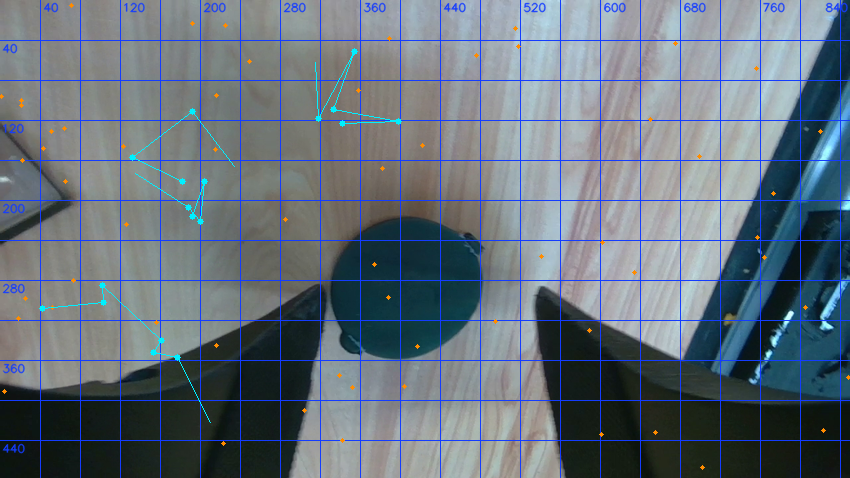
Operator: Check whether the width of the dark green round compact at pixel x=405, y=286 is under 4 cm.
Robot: No
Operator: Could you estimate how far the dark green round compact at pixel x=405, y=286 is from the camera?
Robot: 14.2 cm
